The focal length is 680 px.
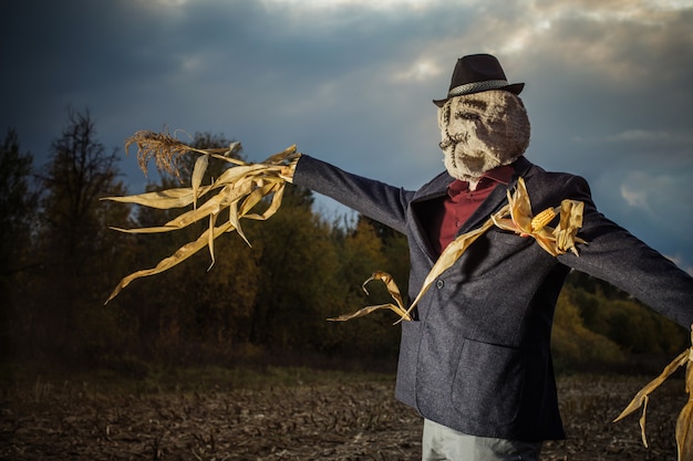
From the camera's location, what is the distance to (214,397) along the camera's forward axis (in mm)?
10344

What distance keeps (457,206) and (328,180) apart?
2.00ft

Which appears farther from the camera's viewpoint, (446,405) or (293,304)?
(293,304)

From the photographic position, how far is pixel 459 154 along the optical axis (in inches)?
104

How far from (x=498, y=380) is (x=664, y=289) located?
2.12 feet

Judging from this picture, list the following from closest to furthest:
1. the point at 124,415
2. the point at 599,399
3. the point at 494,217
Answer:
1. the point at 494,217
2. the point at 124,415
3. the point at 599,399

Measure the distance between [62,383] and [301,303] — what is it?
35.0 feet

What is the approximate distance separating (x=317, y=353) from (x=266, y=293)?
2.56 meters

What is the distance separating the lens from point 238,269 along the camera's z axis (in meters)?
19.9

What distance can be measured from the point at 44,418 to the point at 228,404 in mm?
2386

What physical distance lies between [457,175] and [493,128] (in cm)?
23

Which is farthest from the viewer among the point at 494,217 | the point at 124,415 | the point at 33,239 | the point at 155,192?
the point at 33,239

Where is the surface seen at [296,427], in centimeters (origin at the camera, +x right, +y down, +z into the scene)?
(-53, 207, 714)

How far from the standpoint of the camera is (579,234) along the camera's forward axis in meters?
2.28

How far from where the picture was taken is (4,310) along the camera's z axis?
565 inches

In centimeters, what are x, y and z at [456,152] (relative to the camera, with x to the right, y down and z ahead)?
(43, -31, 265)

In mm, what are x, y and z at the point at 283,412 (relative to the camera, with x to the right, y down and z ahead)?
(-789, 2303, 8570)

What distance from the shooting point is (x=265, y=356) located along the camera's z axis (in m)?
18.7

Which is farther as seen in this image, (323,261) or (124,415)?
(323,261)

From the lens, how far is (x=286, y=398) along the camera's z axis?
34.4 ft

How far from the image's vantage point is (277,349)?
20.1 meters

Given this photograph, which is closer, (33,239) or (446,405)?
(446,405)

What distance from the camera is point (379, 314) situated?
25.4 m
